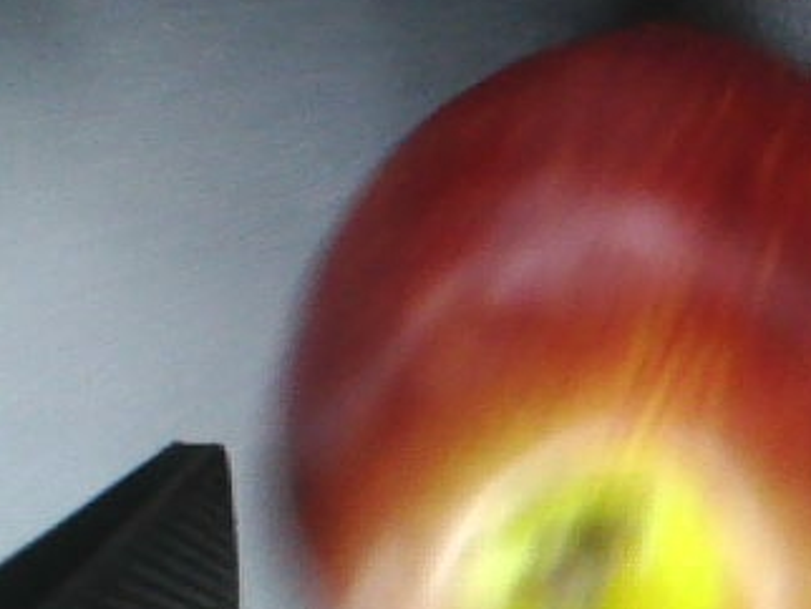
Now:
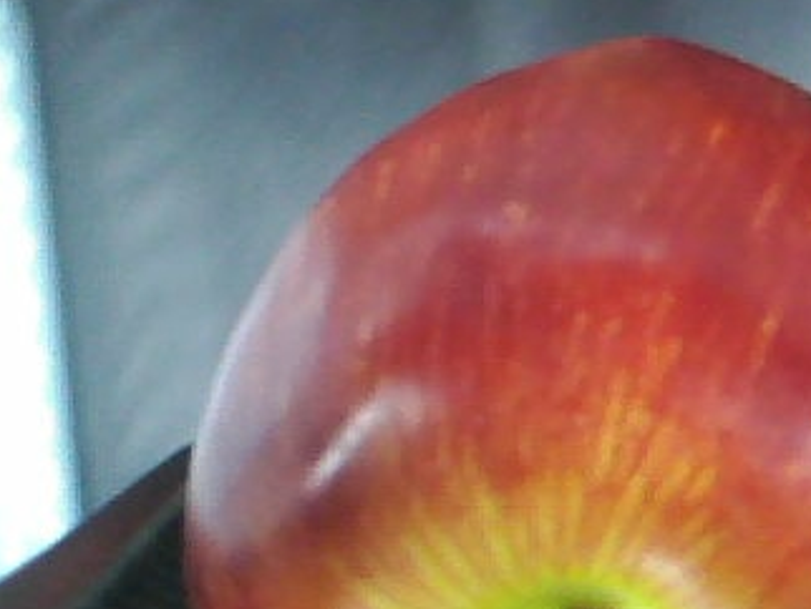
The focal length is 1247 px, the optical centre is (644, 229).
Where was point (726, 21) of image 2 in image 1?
[104, 12]
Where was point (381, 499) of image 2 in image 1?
moved
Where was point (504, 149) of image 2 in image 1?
moved
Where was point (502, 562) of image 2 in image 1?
moved
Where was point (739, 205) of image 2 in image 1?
moved
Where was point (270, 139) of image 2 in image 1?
out of view
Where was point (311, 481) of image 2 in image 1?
moved
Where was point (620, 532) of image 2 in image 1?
moved
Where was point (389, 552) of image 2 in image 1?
moved
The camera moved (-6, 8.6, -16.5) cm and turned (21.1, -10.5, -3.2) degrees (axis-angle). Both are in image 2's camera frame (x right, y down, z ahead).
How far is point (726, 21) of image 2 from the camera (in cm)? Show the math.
In image 1: (104, 12)
Lens distortion: small
Corrected for the turn = (104, 12) rotated by (-21.1, 10.5, 3.2) degrees = (359, 455)
Shift in y = 455 - 21 = 434 px
Pixels from centre = 455 - 229 = 226 px
Depth = (focal length * move down - pixels from centre * move ahead) / shift = (1247 * 8.6 - 226 * (-16.5)) / 434 = (10724.2 - (-3729)) / 434 = 14453.2 / 434 = 33.3 cm
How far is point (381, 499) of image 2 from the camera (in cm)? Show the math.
In image 1: it moved, so can't triangulate
Depth: about 8.8 cm
